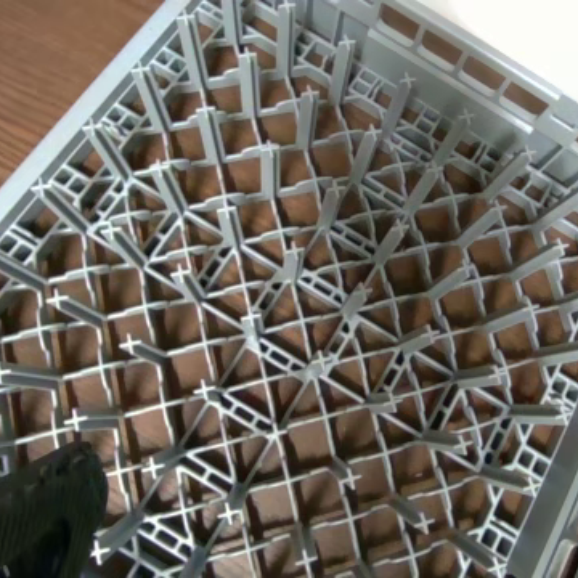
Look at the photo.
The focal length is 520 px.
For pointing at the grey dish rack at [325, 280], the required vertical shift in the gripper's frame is down.
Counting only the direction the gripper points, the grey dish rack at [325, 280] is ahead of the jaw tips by 12.7 in.
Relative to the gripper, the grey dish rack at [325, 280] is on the left.
